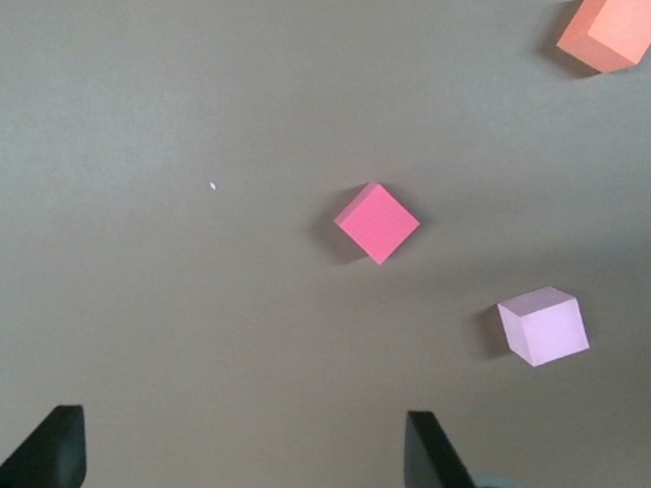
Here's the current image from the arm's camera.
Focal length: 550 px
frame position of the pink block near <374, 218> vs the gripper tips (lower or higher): higher
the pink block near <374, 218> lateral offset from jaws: right: 10.6 cm
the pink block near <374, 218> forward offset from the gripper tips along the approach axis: 40.0 cm
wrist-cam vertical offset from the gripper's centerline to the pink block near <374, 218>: up: 4.2 cm
